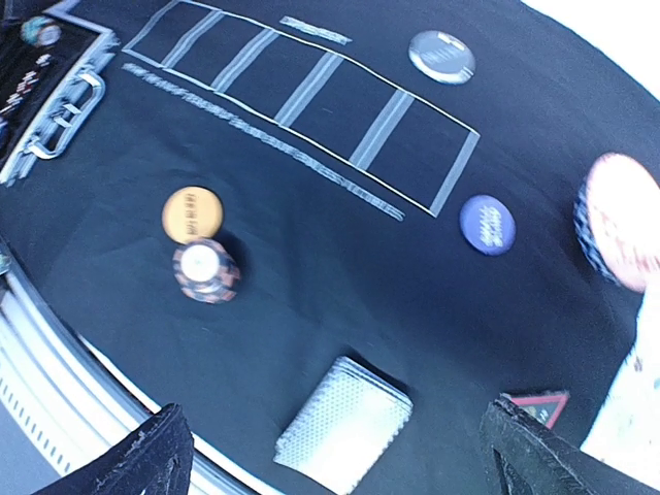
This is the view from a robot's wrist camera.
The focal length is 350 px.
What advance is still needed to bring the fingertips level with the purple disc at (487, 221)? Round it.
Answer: about 19 cm
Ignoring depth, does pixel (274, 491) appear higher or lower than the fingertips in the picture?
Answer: lower
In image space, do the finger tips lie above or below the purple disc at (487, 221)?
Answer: below
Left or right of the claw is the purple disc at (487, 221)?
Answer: right
